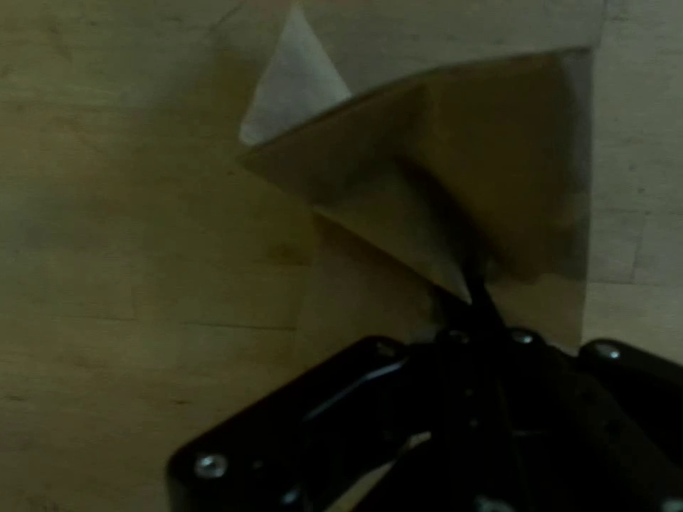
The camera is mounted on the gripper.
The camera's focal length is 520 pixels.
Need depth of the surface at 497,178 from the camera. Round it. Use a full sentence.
The surface at 497,178 sits 0.15 metres from the camera.
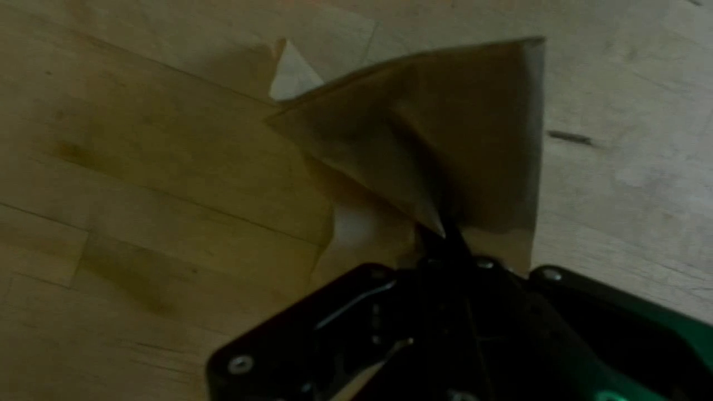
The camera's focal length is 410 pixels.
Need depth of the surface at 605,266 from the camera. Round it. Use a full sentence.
The surface at 605,266 sits 0.19 metres from the camera.
